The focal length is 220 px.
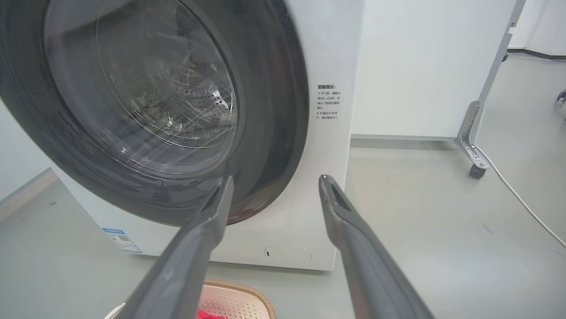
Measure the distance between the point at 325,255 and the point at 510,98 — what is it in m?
1.96

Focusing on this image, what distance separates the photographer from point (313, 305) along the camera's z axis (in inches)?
20.46

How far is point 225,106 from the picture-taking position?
14.10 inches

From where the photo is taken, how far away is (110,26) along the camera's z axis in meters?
0.30

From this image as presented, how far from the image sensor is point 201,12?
9.55 inches

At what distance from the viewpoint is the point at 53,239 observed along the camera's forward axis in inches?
29.08

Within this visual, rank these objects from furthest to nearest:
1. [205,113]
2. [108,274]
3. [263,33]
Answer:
[108,274]
[205,113]
[263,33]

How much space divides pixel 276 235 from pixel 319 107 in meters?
0.30

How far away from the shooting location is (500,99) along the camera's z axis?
1.47 m

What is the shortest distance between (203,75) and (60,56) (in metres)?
0.21

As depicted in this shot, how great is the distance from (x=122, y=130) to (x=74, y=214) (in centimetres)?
73.4

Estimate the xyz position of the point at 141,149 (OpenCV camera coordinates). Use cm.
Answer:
(-27.5, -5.3, 41.8)

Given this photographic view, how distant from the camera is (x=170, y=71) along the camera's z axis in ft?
1.12

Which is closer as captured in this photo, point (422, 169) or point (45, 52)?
point (45, 52)

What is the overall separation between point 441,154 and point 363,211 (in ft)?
1.90

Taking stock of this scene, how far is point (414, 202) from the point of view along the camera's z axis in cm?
77.2

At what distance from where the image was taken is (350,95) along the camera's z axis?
0.947 feet

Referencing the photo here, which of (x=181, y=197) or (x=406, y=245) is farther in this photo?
(x=406, y=245)

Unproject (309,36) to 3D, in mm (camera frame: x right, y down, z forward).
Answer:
(31, -164, 253)

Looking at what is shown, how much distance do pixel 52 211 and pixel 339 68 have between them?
1.23m

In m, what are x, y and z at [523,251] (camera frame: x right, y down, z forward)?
(0.679, 0.211, 0.578)

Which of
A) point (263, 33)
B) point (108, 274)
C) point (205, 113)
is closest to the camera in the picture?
point (263, 33)

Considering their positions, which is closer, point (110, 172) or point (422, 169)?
point (110, 172)
